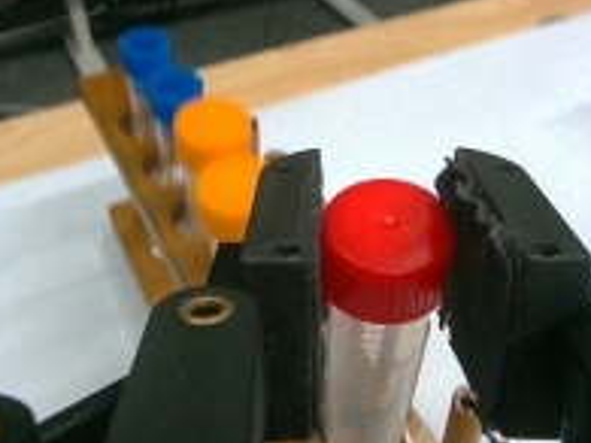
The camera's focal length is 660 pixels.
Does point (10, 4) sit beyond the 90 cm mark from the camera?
yep
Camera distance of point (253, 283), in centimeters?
7.7 cm
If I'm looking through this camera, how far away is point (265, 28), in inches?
72.6 in
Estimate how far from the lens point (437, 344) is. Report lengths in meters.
0.278 m
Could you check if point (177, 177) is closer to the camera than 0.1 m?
nope
